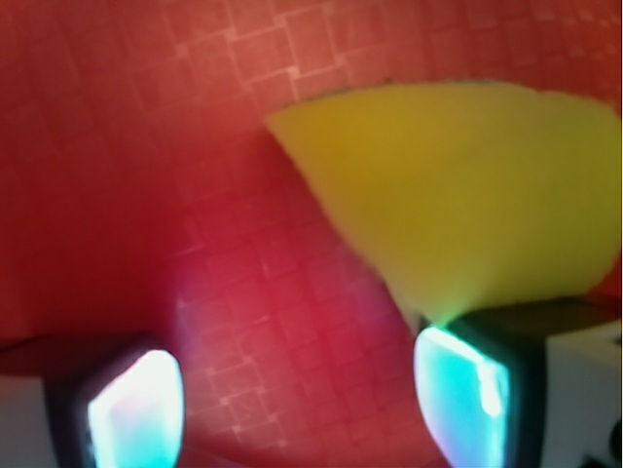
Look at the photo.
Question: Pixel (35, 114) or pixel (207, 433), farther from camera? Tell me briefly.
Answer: Pixel (207, 433), I'd say.

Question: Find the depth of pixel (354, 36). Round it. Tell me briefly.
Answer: 7 centimetres from the camera.

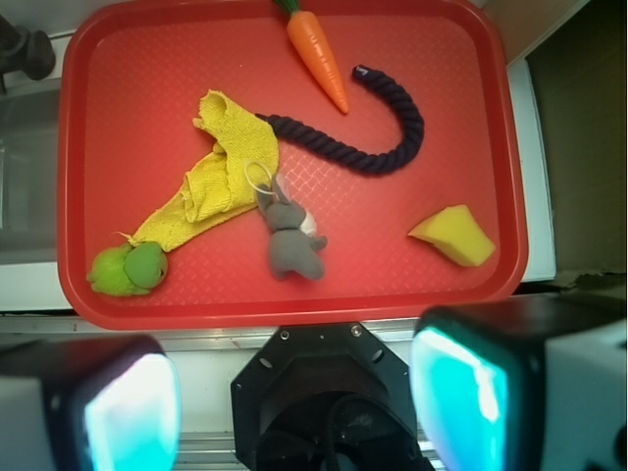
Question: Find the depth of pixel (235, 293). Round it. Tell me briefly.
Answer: 30 centimetres from the camera.

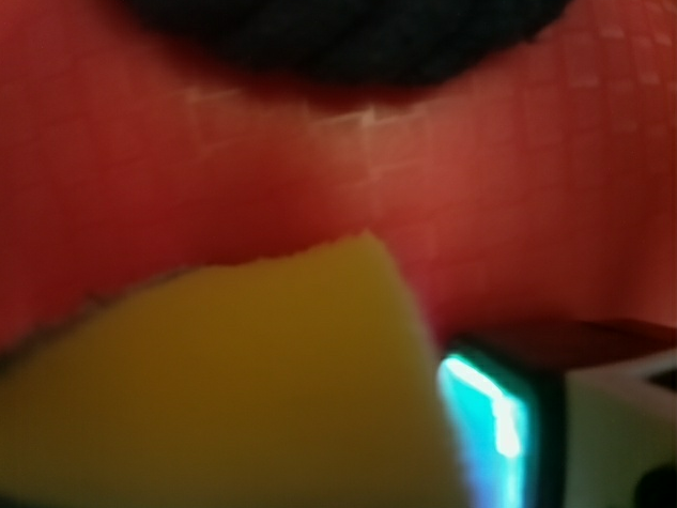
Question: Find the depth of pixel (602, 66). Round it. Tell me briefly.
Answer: 7 centimetres from the camera.

